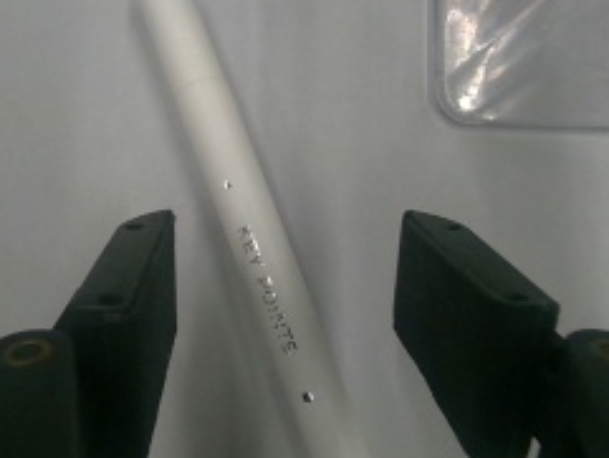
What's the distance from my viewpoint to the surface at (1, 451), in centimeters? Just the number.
5

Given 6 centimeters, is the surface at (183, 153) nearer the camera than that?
nope

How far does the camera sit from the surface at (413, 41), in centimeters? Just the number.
14

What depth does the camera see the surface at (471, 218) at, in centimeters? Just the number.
14

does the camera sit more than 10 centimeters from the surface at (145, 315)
nope

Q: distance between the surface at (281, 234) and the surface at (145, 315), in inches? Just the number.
2

